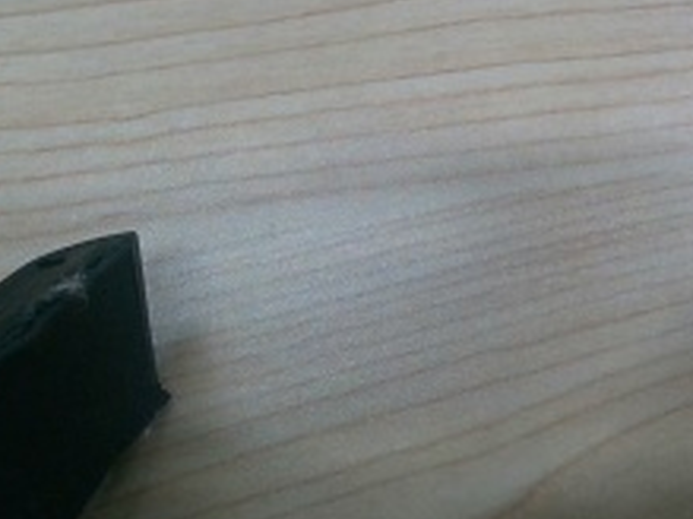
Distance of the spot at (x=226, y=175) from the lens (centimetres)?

12.1 centimetres

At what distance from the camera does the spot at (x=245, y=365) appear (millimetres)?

110 millimetres

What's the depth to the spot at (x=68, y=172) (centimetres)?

12.4 centimetres

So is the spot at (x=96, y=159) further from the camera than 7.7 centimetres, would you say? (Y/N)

Y

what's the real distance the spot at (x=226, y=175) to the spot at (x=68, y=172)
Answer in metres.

0.028 metres

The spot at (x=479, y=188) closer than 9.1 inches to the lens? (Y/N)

Y

